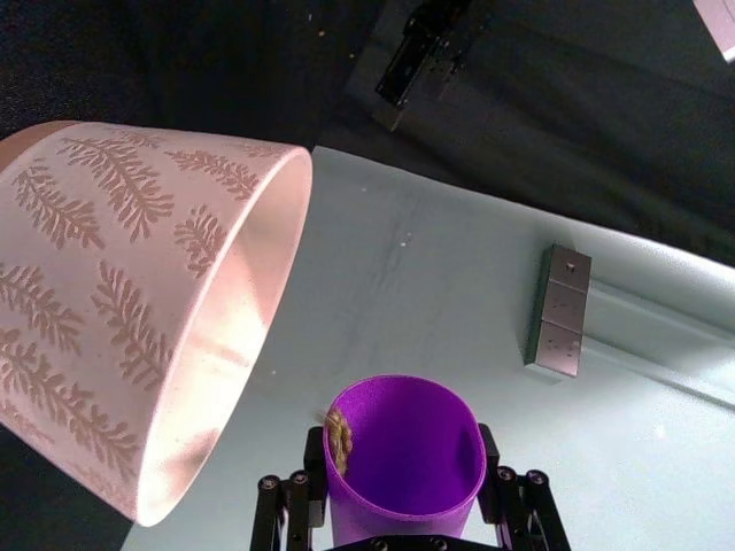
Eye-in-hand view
The distance between the camera and the cup at (402, 460) comes out to 163 millimetres.
Straight-line distance, the leaf-patterned bowl wall at (128, 311) to the cup at (402, 460): 110 millimetres.
Looking at the leaf-patterned bowl wall at (128, 311) and the surface at (586, 224), the camera sits closer to the leaf-patterned bowl wall at (128, 311).
From where the picture was taken, the surface at (430, 371) is about 817 millimetres away.
In camera coordinates, the surface at (317, 341) has a depth of 801 millimetres.
